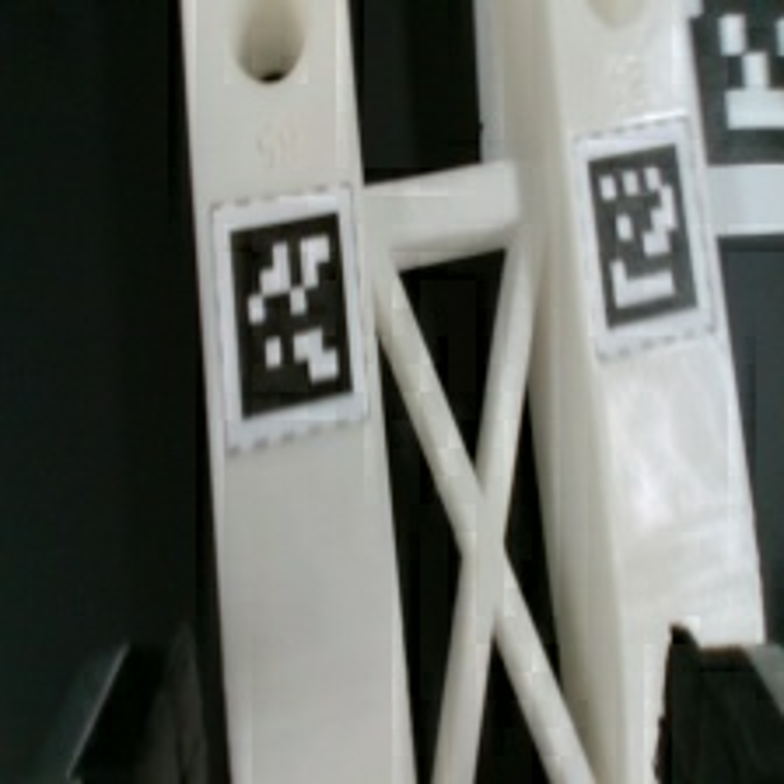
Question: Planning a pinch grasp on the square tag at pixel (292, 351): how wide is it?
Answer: 0.023 metres

